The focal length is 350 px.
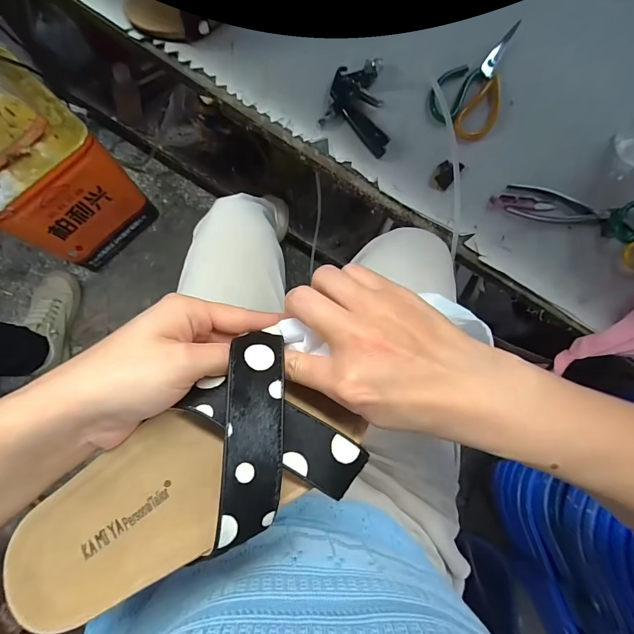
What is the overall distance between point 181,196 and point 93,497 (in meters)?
0.896

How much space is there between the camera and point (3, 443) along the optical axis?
0.168m

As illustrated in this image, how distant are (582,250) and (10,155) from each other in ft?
2.999

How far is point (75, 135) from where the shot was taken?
0.603 m

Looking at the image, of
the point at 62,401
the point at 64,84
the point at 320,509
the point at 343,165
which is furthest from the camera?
the point at 64,84

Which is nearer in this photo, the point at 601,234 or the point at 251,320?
the point at 251,320

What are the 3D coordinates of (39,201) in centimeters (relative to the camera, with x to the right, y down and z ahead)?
(-48.5, -20.1, 62.1)

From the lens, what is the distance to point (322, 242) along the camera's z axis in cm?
88.2

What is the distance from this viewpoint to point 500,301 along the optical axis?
78.2 centimetres

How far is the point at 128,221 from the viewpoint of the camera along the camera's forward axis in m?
0.849

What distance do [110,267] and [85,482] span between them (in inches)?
33.23

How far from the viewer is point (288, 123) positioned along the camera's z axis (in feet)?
1.628

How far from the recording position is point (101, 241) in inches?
32.80

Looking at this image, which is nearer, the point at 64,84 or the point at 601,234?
the point at 601,234

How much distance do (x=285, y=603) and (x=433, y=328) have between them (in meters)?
0.173

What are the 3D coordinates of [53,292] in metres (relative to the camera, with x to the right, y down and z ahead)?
(-0.635, -0.060, 0.857)

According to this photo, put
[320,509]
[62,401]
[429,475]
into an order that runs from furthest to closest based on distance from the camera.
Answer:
[429,475] > [320,509] > [62,401]

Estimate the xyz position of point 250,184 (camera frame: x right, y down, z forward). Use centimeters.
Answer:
(-15.8, -31.8, 85.0)

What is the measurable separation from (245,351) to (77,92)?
1.041 meters

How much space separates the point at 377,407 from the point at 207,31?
1.799 feet

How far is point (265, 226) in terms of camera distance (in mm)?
457

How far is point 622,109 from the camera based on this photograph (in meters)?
0.538

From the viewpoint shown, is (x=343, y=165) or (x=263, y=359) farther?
(x=343, y=165)
